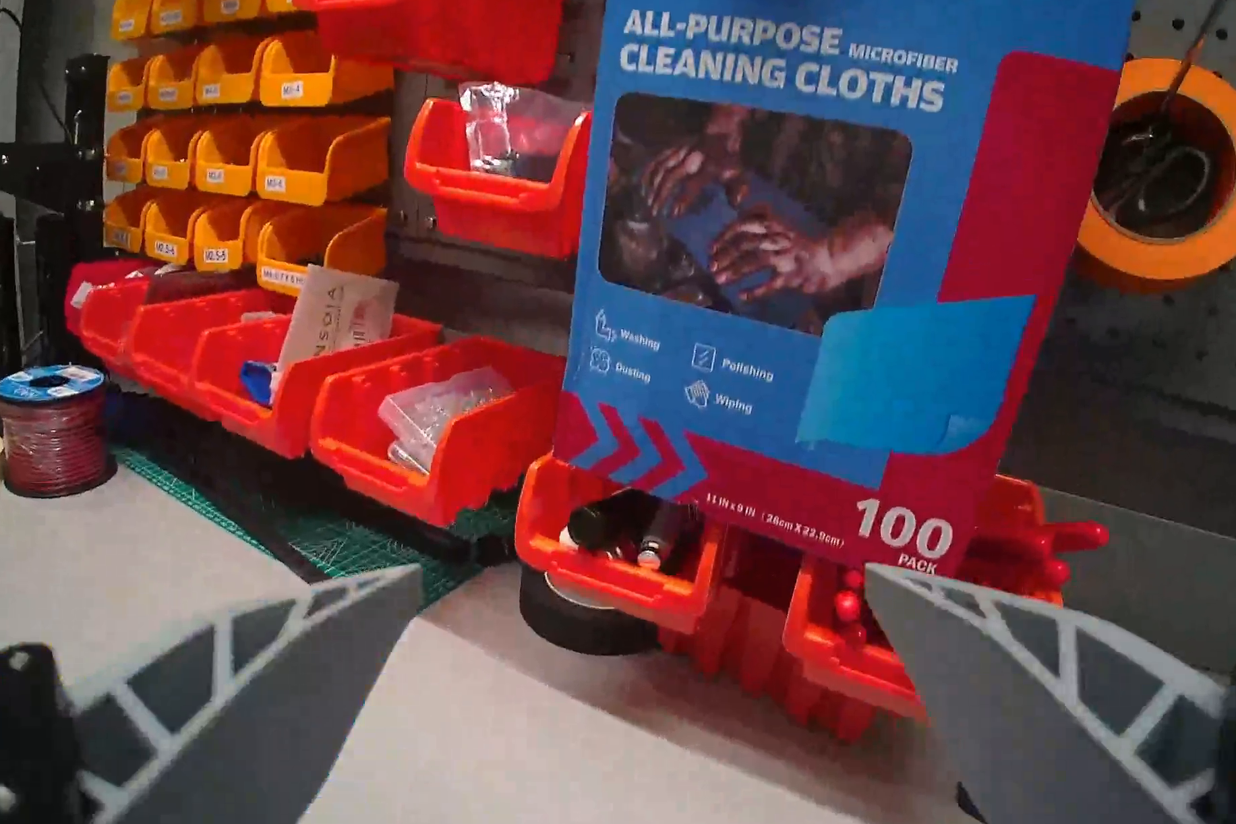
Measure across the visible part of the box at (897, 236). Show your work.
Actual span ≈ 17.6 cm
Opposite edges: (585, 192), (1067, 261)
Span in pixels = √((1067 - 585)² + (261 - 192)²) = 487 px
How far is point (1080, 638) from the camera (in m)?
0.072
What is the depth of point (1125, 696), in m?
0.065
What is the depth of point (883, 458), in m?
0.241
